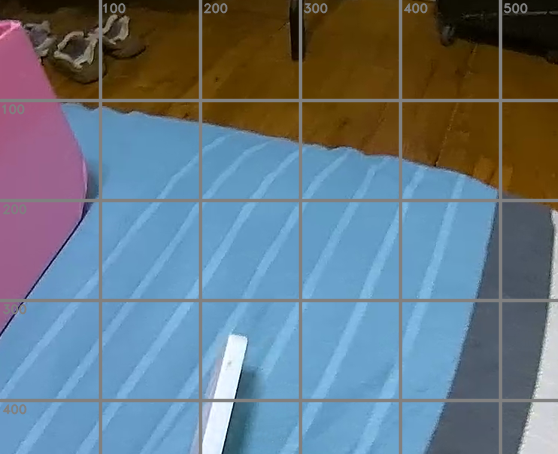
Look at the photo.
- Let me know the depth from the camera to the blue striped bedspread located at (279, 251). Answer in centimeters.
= 26.2
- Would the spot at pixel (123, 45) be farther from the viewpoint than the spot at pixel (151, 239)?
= yes
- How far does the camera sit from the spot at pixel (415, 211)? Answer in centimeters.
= 28.0
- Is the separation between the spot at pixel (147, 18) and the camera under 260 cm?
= yes
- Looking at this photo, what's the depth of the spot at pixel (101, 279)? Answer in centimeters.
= 25.7
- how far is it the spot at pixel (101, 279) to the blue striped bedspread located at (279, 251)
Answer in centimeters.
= 8.5
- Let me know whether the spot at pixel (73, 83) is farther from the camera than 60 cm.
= yes
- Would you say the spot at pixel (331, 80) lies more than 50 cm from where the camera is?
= yes
